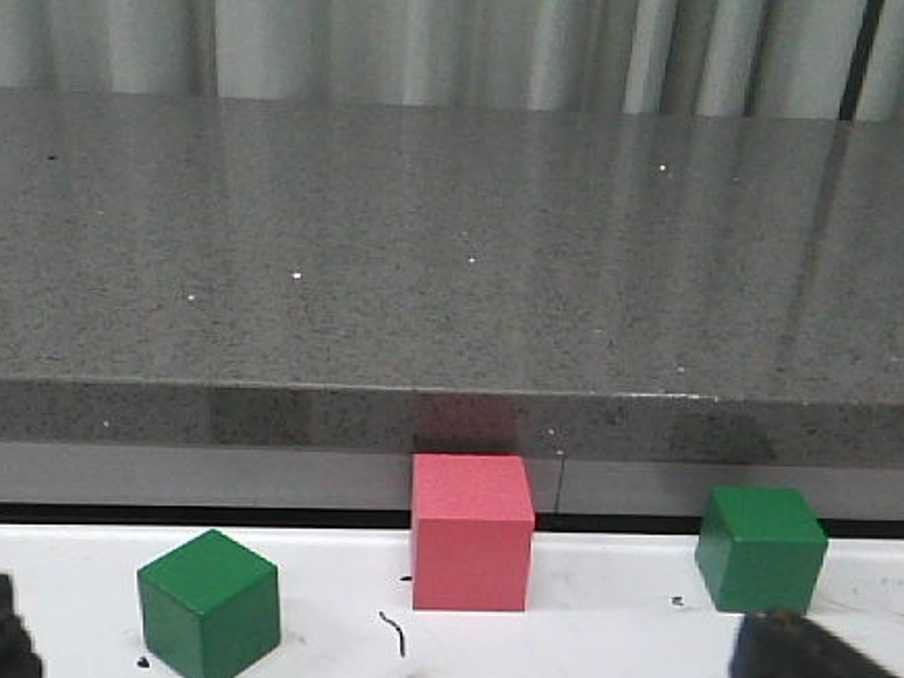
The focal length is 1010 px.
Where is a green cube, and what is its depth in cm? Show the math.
Location: (210, 591)
Edges: (150, 648), (272, 564)
Span in pixels = √((272 - 150)² + (648 - 564)²) = 148 px
Actual span ≈ 7.2 cm
Distance from the camera = focal length × actual span / span in pixels = 1010 × 7.2 / 148 = 49.1 cm
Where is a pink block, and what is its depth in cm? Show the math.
Location: (473, 517)
Edges: (471, 607), (474, 454)
Span in pixels = √((474 - 471)² + (607 - 454)²) = 153 px
Actual span ≈ 8.1 cm
Distance from the camera = focal length × actual span / span in pixels = 1010 × 8.1 / 153 = 53.5 cm
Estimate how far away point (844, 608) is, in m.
0.543
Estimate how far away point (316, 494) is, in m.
0.583
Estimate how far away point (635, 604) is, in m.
0.541
